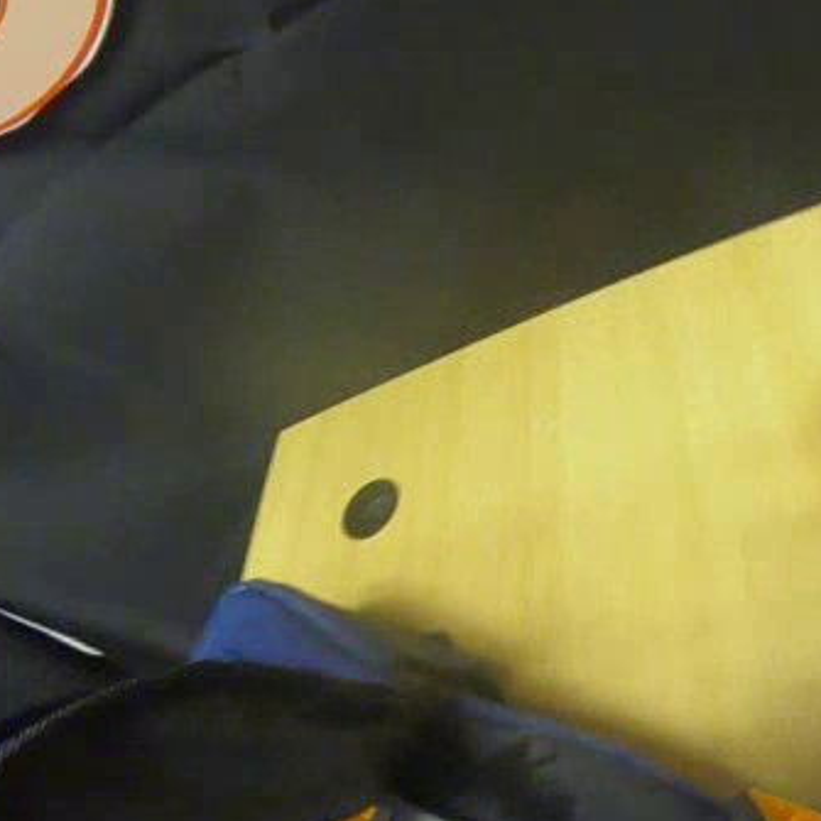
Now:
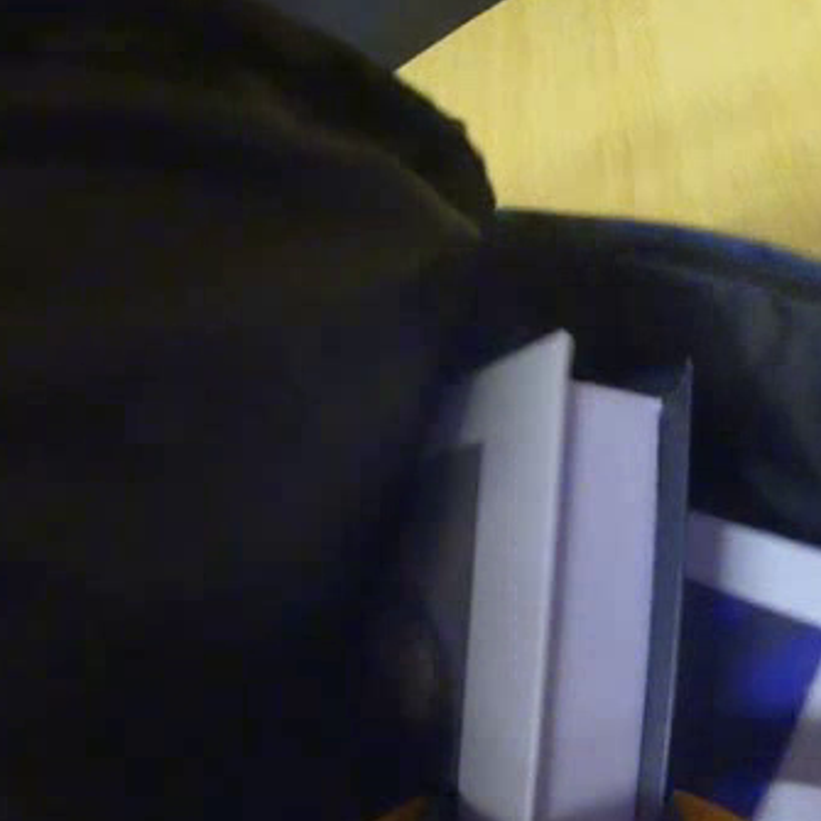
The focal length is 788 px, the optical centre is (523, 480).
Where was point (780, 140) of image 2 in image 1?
[637, 546]
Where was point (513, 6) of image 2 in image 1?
[447, 353]
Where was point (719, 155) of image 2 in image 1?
[590, 549]
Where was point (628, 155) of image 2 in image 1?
[521, 533]
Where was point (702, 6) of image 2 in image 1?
[599, 402]
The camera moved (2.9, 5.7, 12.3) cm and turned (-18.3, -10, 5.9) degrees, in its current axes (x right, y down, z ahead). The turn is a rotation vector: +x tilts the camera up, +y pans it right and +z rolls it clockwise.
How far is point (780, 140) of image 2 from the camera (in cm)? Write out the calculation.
Match in image 1: (637, 546)
Lens distortion: too large to triangulate
Estimated depth ≈ 29.5 cm
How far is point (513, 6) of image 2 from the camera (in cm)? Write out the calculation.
Match in image 1: (447, 353)
Lens distortion: too large to triangulate
Estimated depth ≈ 45.0 cm
